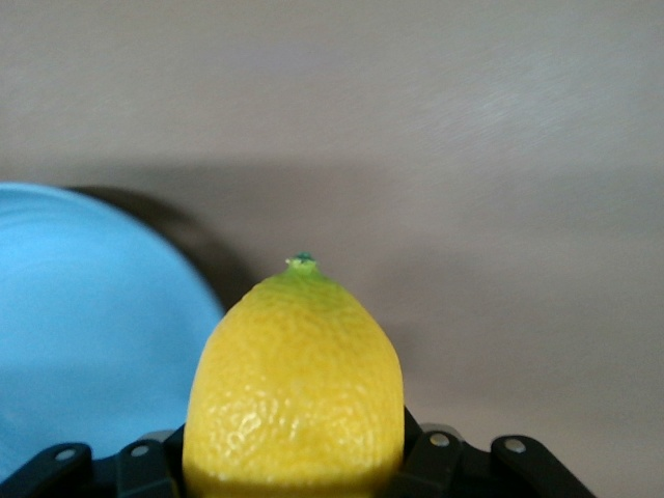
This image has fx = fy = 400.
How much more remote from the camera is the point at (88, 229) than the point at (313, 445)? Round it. 10 centimeters behind.
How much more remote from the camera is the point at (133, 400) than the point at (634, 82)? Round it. 4 centimeters behind.
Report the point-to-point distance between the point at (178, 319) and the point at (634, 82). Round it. Somewhere around 24 centimeters.
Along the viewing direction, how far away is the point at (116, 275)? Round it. Approximately 20 centimeters.
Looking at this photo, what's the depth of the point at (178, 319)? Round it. Somewhere near 20 centimeters.
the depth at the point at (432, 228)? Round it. 20 centimeters from the camera.
